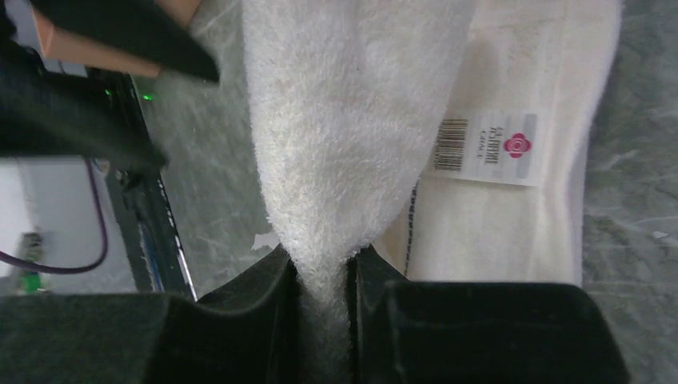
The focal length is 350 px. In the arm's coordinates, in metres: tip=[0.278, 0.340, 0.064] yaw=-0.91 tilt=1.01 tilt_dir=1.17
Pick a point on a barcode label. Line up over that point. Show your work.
Barcode label: pixel (448, 151)
Going straight down, the gripper lands at: (396, 221)
Offset right in the image ~ 0.030 m
Offset up in the image ~ 0.036 m
Image right, in the arm's axes = (cos(yaw), sin(yaw)) = (cos(-0.91), sin(-0.91)) = (0.614, -0.790)
Image up, in the arm's axes = (-sin(yaw), cos(yaw)) = (0.790, 0.614)
Move = offset right * image right + offset up * image up = 0.030 * (0.614, -0.790) + 0.036 * (0.790, 0.614) = (0.047, -0.002) m
New position = tip + move = (0.278, 0.340) + (0.047, -0.002) = (0.325, 0.338) m
Length of the move = sqrt(0.047**2 + (-0.002)**2) = 0.047 m
Lined up already (within 0.02 m)? 0.047 >= 0.02, so no
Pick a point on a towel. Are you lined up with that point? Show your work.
Towel: pixel (352, 60)
Going straight down, the gripper lands at: (396, 221)
Offset right in the image ~ 0.029 m (measured parallel to the ground, though from here the point appears left of the landing spot)
Offset up in the image ~ 0.061 m
Image right, in the arm's axes = (cos(yaw), sin(yaw)) = (cos(-0.91), sin(-0.91)) = (0.614, -0.790)
Image up, in the arm's axes = (-sin(yaw), cos(yaw)) = (0.790, 0.614)
Move = offset right * image right + offset up * image up = 0.029 * (0.614, -0.790) + 0.061 * (0.790, 0.614) = (0.066, 0.015) m
New position = tip + move = (0.278, 0.340) + (0.066, 0.015) = (0.344, 0.355) m
Length of the move = sqrt(0.066**2 + 0.015**2) = 0.068 m
Lined up (within 0.02 m)? 0.068 >= 0.02, so no
